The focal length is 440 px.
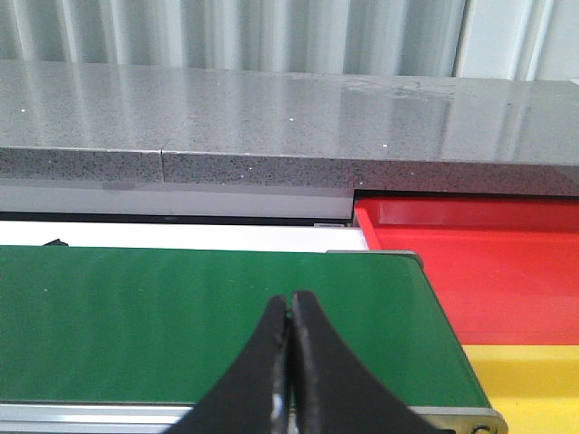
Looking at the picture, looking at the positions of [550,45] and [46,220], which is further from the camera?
[550,45]

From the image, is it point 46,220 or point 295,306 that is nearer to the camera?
point 295,306

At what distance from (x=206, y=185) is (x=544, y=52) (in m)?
0.81

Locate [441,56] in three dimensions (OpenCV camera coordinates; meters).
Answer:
(0.328, -0.318, 0.951)

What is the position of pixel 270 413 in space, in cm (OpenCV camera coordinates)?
(-0.2, 3.0, 6.5)

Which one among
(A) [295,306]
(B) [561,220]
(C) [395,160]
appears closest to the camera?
(A) [295,306]

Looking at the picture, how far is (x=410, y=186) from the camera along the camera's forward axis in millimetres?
512

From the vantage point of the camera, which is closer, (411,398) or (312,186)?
(411,398)

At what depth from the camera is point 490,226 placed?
0.54 metres

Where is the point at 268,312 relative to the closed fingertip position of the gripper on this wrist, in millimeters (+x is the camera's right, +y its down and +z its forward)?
(-7, -8, -16)

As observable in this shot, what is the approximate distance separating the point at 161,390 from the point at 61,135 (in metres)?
0.41

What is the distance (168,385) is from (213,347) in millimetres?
34

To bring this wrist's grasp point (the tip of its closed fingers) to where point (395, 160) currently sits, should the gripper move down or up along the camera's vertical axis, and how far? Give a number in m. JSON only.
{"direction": "up", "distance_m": 0.083}

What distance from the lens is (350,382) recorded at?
7.3 cm

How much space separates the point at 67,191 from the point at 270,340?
508 millimetres

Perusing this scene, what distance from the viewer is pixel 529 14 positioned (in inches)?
35.77

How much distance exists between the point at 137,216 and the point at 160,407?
353mm

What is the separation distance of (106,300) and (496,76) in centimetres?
92.8

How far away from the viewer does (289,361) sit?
0.279 feet

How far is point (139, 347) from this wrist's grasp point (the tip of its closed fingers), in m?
0.18

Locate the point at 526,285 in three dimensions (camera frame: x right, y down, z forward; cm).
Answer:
(23.6, 7.8, 44.3)

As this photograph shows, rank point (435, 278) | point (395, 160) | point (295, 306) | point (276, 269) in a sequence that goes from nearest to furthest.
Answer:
point (295, 306)
point (276, 269)
point (435, 278)
point (395, 160)

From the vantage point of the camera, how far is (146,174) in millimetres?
506

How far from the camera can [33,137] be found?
0.52 metres

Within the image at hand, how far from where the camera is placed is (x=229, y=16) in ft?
3.02

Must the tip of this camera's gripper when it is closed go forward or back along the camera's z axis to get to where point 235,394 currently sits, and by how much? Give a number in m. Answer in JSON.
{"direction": "back", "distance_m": 0.046}

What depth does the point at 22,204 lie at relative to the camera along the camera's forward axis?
21.08 inches
